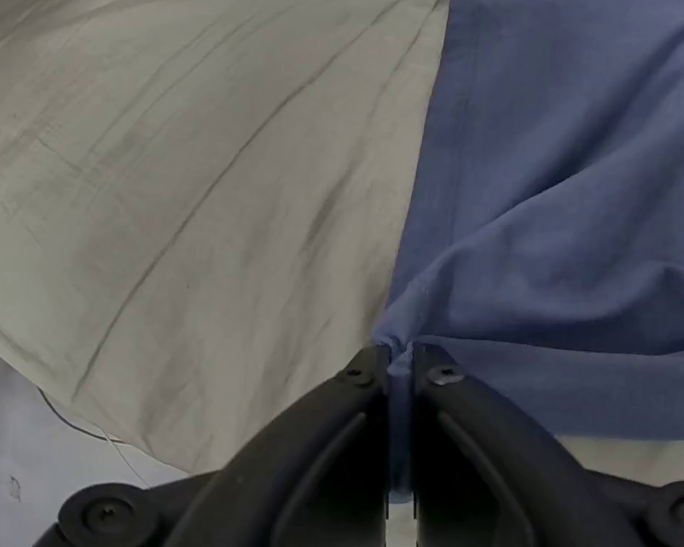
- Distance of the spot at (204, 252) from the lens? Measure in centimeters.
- 16.7 cm
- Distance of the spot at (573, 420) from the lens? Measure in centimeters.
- 12.6 cm
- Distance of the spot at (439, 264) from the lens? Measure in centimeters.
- 14.8 cm
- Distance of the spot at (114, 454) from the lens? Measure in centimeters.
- 14.4 cm
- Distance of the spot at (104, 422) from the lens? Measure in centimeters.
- 14.8 cm
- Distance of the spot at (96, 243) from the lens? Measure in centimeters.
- 17.3 cm
